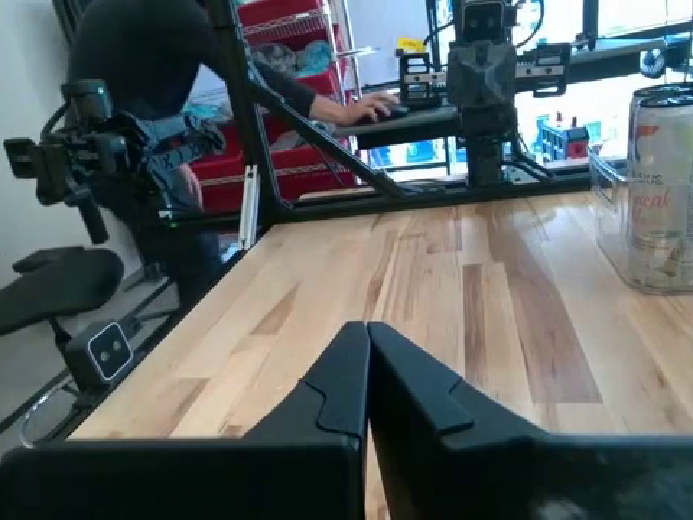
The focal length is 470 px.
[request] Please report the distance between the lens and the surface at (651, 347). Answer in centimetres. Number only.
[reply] 35.3
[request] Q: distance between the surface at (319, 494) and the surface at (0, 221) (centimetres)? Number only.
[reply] 324.0
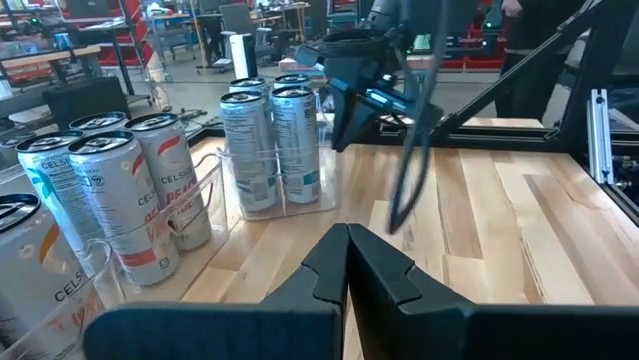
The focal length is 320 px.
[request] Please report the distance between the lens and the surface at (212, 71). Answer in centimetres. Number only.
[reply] 486.9
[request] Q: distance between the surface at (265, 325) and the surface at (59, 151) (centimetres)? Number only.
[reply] 34.5
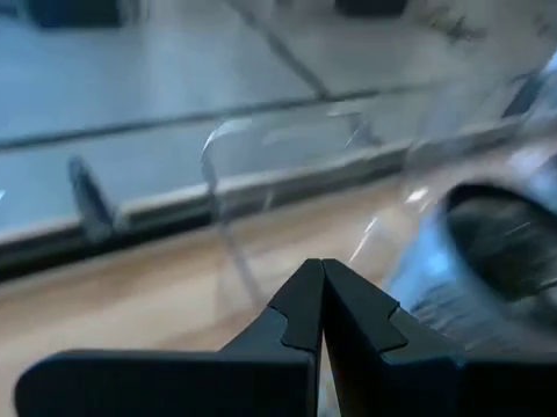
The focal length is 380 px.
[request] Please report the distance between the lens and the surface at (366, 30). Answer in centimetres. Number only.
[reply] 297.0
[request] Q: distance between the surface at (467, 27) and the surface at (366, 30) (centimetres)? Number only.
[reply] 111.0
